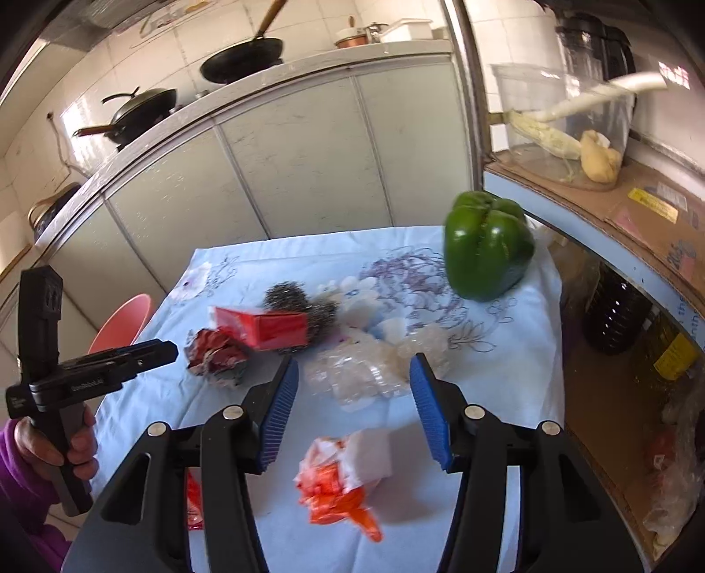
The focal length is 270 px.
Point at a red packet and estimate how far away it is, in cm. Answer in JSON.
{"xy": [258, 329], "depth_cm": 16.4}
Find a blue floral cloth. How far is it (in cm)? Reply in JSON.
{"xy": [505, 343], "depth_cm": 18.4}
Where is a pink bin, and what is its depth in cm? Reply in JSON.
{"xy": [123, 327], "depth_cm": 42.1}
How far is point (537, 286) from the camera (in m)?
0.200
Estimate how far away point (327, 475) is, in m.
0.120
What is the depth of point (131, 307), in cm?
42.2
